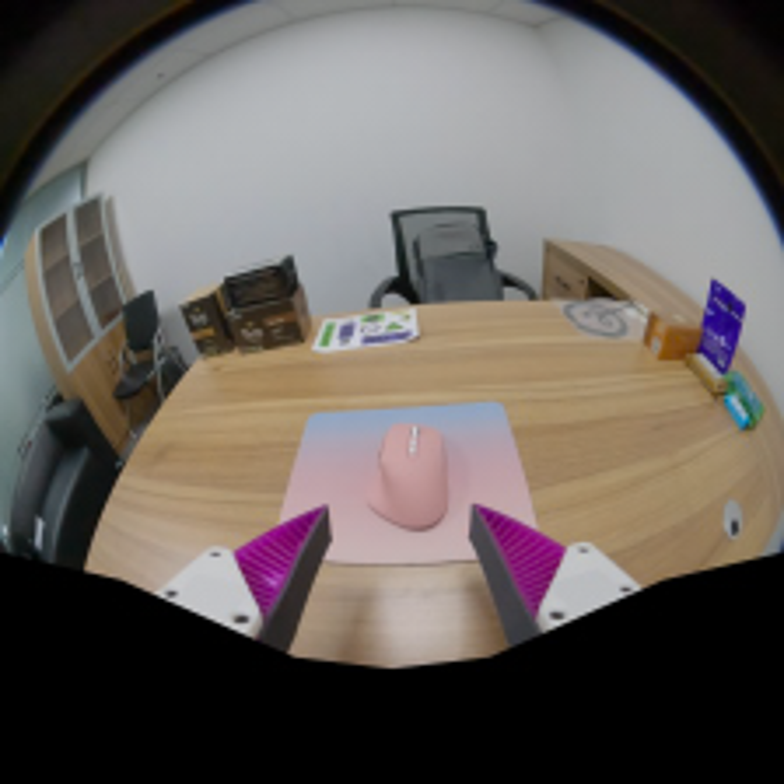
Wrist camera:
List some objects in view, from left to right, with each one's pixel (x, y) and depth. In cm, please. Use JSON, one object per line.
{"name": "black chair", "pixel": [166, 369], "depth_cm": 171.8}
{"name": "black cardboard box", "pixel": [204, 320], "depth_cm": 56.0}
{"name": "black cardboard box", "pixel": [274, 323], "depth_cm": 56.5}
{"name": "pink blue mouse pad", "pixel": [334, 463], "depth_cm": 34.5}
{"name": "white green sticker sheet", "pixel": [379, 327], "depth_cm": 60.0}
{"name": "pink computer mouse", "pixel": [411, 484], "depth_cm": 27.3}
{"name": "black chair", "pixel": [446, 253], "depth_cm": 110.8}
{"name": "wooden cabinet", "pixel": [568, 274], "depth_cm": 102.8}

